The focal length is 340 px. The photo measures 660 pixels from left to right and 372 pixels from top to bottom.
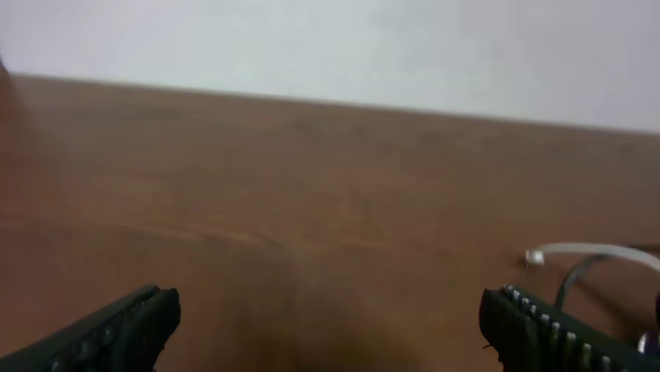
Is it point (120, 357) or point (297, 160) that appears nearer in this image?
point (120, 357)

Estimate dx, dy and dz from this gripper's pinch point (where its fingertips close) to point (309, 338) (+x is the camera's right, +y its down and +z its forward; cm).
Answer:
(-1.5, 7.6, 14.7)

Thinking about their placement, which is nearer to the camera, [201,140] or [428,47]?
[201,140]

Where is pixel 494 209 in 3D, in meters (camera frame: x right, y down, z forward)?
(0.187, 0.026, 0.386)

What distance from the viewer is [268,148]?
1.473 feet

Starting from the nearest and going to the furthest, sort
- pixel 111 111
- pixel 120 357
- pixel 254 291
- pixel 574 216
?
pixel 120 357 < pixel 254 291 < pixel 574 216 < pixel 111 111

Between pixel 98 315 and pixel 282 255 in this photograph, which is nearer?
pixel 98 315

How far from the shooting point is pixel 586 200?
0.417 m

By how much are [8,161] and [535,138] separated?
724 millimetres

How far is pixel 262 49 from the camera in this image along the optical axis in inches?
21.54

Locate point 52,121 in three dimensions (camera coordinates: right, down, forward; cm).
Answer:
(-38.5, -8.9, 45.4)

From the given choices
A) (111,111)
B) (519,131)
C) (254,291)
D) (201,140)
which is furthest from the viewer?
(519,131)

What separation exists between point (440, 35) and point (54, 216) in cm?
55.5

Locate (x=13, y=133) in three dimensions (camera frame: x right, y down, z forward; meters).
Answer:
(-0.406, -0.067, 0.422)

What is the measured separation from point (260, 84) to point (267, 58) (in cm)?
4.7

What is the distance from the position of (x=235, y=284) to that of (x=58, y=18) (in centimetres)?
55.8

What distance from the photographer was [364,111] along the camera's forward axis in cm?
57.5

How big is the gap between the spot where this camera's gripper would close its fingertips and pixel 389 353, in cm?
17.2

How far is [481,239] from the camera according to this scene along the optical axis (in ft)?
1.125

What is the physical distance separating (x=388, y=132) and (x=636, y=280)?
1.097ft

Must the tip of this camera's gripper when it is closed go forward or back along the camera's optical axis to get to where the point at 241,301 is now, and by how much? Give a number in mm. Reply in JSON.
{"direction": "forward", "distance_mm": 166}

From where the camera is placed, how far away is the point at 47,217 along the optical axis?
313mm

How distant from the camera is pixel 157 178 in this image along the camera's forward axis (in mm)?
375

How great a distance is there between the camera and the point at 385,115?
57.1cm

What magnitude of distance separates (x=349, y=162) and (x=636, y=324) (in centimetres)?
31.8

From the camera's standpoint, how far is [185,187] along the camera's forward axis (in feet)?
1.208

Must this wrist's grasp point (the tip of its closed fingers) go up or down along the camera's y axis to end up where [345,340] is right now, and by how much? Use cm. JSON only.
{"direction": "down", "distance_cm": 7.8}
